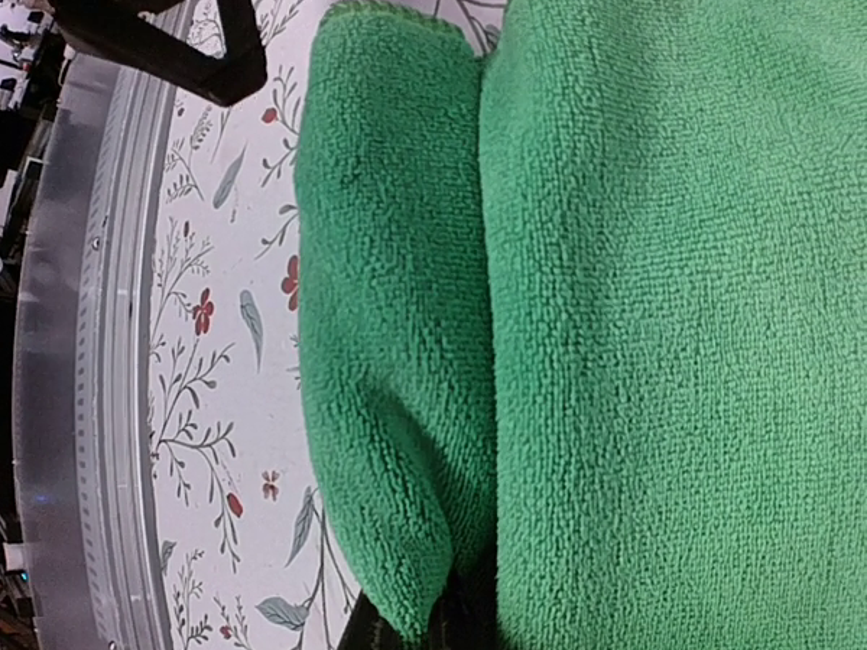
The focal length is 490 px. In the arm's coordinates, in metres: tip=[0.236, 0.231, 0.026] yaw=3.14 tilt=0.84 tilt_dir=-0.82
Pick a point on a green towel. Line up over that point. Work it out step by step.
Green towel: at (669, 162)
Spot straight below the gripper: (466, 563)
Offset right in the image ~ 0.056 m
Offset up in the image ~ 0.079 m
Image right, in the arm's axes = (cos(yaw), sin(yaw)) = (cos(3.14), sin(3.14)) = (-1.000, 0.002)
Image up, in the arm's axes = (-sin(yaw), cos(yaw)) = (-0.002, -1.000)
Move = offset right * image right + offset up * image up = 0.056 * (-1.000, 0.002) + 0.079 * (-0.002, -1.000) = (-0.056, -0.079) m
Target = tip + move = (0.236, 0.231) + (-0.056, -0.079) = (0.180, 0.152) m
Length of the move = sqrt((-0.056)**2 + (-0.079)**2) = 0.097 m
Lined up to begin with (within 0.02 m)? 0.097 >= 0.02, so no
